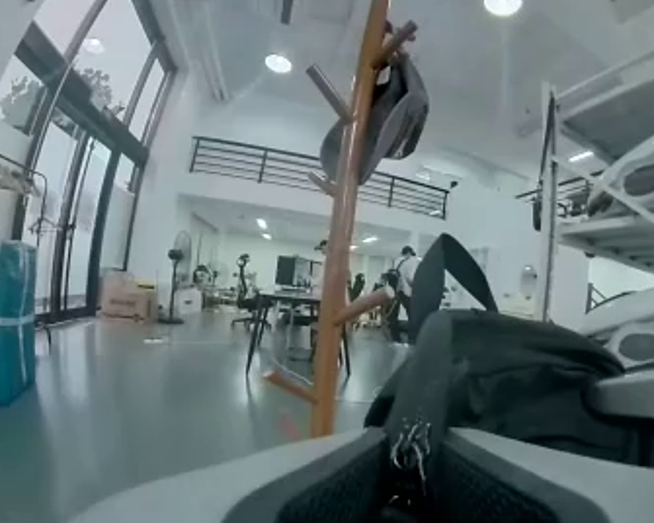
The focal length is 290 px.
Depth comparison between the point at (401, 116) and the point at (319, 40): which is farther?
the point at (319, 40)
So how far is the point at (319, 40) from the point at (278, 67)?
1.11 m
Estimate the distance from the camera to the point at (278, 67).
5.35 m
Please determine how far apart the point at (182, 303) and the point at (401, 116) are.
5.39 m
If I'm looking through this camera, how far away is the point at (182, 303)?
5.05 m
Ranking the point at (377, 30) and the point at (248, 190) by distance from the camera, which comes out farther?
the point at (248, 190)
